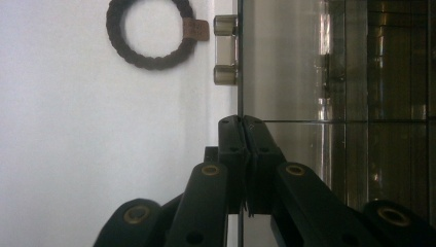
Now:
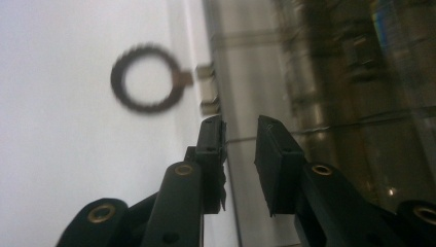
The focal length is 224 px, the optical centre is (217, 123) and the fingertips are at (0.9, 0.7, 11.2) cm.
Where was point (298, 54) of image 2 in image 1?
[348, 18]
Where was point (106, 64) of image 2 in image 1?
out of view
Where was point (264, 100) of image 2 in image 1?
[293, 71]
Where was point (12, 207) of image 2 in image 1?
out of view
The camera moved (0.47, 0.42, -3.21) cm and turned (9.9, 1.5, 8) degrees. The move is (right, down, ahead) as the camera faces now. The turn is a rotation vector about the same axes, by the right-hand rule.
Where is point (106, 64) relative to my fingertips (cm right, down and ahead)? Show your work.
Same point in image 1: out of view, so can't triangulate
Depth ~ 18.8 cm
Right of the camera = (x - centre x) * depth / focal length = (106 - 217) * 18.8 / 224 = -9.3 cm
Down from the camera = (y - centre y) * depth / focal length = (64 - 123) * 18.8 / 224 = -5.0 cm
From the fingertips = (right, down, depth) - fingertips = (-9.3, -5.0, 18.8) - (0.9, 0.7, 11.2) = (-10.2, -5.7, 7.6) cm
If I closed now, would that point be between the fingertips? no
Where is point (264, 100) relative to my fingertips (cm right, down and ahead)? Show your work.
Same point in image 1: (293, 71)
Lens distortion: small
Corrected for the turn = (293, 71) rotated by (-9.9, -1.5, -8) degrees = (279, 102)
Disparity in x = 279 - 264 = 15 px
Pixels from centre = 279 - 217 = 62 px
Depth = (focal length * move right - pixels from centre * move ahead) / disparity = (224 * 0.47 - 62 * (-3.21)) / 15 = (105.28 - (-199.02)) / 15 = 304.3 / 15 = 20.3 cm
Right of the camera = (x - centre x) * depth / focal length = (264 - 217) * 20.3 / 224 = 4.3 cm
Down from the camera = (y - centre y) * depth / focal length = (100 - 123) * 20.3 / 224 = -2.1 cm
From the fingertips = (right, down, depth) - fingertips = (4.3, -2.1, 20.3) - (0.9, 0.7, 11.2) = (3.4, -2.8, 9.1) cm
If I closed now, would that point be between the fingertips? no
